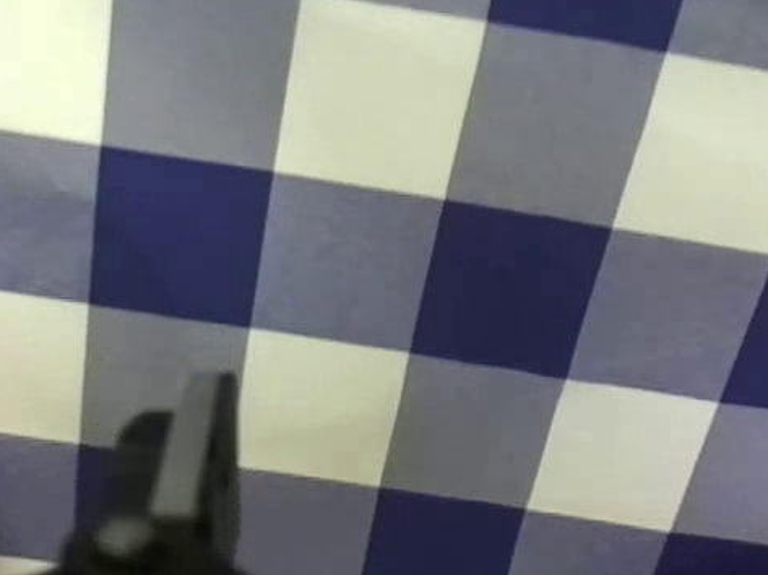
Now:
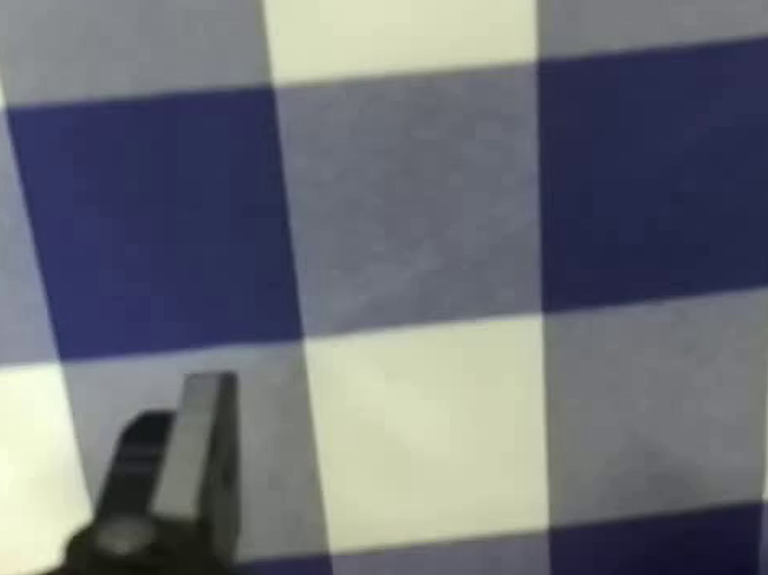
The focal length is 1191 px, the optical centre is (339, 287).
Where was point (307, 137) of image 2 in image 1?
[612, 282]
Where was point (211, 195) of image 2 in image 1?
[540, 299]
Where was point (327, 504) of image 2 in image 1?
[529, 498]
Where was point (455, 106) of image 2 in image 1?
[707, 289]
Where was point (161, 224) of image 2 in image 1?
[502, 307]
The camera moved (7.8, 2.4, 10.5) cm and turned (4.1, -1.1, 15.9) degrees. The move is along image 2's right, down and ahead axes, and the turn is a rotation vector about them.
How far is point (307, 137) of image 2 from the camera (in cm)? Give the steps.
In image 1: (612, 282)
Lens distortion: small
With the camera's turn undone = (612, 282) rotated by (-4.1, 1.1, -15.9) degrees = (636, 288)
Shift in x = 636 - 307 = 329 px
Pixels from centre = 636 - 339 = 297 px
Depth = (focal length × move right - pixels from centre × move ahead) / shift = (1191 × 7.8 - 297 × 10.5) / 329 = (9289.8 - 3118.5) / 329 = 6171.3 / 329 = 18.8 cm
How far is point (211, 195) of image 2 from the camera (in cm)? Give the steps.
In image 1: (540, 299)
Lens distortion: small
With the camera's turn undone = (540, 299) rotated by (-4.1, 1.1, -15.9) degrees = (571, 324)
Shift in x = 571 - 211 = 360 px
Pixels from centre = 571 - 339 = 232 px
Depth = (focal length × move right - pixels from centre × move ahead) / shift = (1191 × 7.8 - 232 × 10.5) / 360 = (9289.8 - 2436) / 360 = 6853.8 / 360 = 19.0 cm
